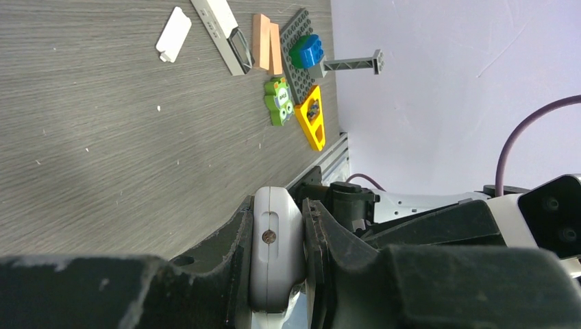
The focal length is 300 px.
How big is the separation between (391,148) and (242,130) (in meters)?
0.485

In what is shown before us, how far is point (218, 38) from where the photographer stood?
352mm

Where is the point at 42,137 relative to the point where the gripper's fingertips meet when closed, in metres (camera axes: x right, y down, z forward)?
(-0.180, -0.039, 0.067)

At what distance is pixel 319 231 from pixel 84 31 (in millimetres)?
258

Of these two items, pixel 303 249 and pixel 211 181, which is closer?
pixel 303 249

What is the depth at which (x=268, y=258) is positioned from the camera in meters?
0.103

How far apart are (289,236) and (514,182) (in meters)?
0.777

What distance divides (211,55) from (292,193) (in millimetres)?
287

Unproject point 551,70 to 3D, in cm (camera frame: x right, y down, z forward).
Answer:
(51.0, -18.6, 57.2)

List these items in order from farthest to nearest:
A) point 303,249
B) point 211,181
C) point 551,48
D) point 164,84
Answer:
point 551,48 > point 211,181 > point 164,84 > point 303,249

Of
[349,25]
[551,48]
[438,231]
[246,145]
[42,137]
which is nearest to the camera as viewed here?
[438,231]

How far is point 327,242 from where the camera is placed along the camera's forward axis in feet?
0.280

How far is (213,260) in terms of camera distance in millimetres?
71

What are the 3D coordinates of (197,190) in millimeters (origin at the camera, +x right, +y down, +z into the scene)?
(-112, 30, 356)

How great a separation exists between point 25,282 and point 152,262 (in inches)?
0.51

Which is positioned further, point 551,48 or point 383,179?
point 383,179

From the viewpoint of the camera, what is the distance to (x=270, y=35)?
1.465ft

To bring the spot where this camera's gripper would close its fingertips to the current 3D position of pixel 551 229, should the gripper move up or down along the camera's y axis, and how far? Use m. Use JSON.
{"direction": "down", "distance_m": 0.021}

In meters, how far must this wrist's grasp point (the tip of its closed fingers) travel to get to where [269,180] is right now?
0.349

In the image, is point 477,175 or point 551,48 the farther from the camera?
point 477,175

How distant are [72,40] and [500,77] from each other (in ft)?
2.379

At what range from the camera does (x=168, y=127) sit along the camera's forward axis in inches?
12.34

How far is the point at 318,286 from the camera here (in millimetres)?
81

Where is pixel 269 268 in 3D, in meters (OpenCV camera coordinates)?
(-0.007, 0.035, 0.101)

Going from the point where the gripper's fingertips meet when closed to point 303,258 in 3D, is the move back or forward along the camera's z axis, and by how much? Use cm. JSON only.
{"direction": "back", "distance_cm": 4.2}

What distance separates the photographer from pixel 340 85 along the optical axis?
766mm

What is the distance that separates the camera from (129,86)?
27.2 centimetres
